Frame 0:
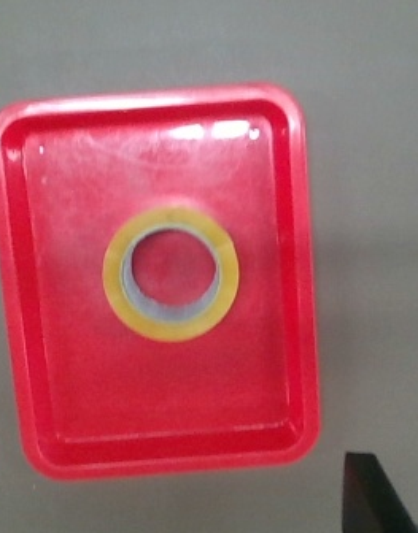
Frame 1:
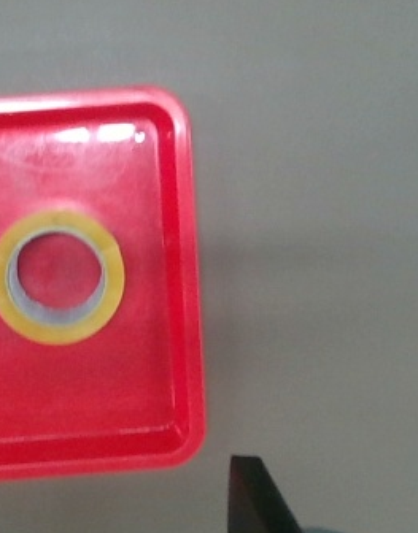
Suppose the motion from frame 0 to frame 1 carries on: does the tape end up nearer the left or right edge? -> left
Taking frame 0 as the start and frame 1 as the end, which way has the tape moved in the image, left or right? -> left
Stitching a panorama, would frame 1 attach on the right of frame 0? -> yes
